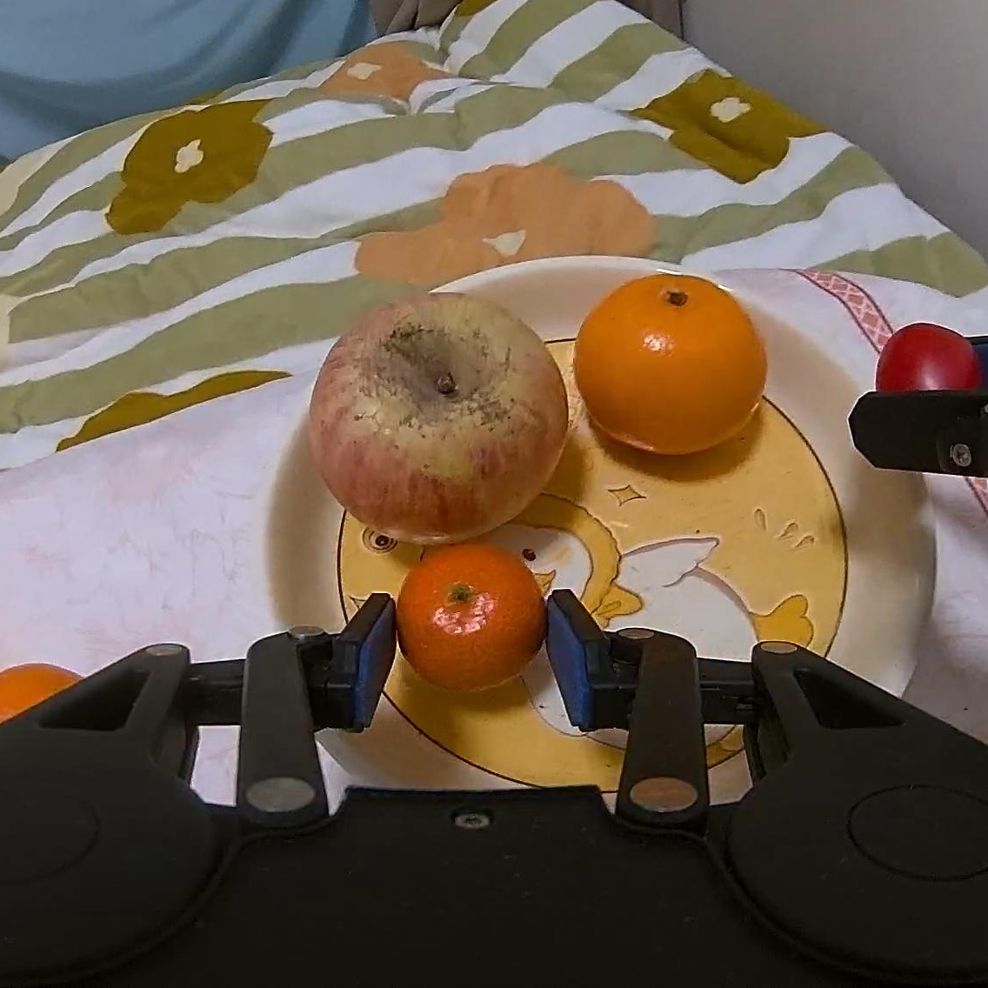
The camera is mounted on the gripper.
> dist the white plate at (x=770, y=534) to the apple at (x=437, y=409)?
1. 0.11 m 2. 0.08 m
1.
> checking depth order, the red tomato at (x=924, y=357) or the small mandarin at (x=668, y=354) nearer the camera?
1. the red tomato 2. the small mandarin
1.
> Tell me: the apple at (x=437, y=409) or the white plate, which is nearer the camera?
1. the apple 2. the white plate
1.
> How wide must the gripper open to fit around the apple at (x=437, y=409)?
1. 0.12 m 2. 0.20 m 3. 0.07 m
3.
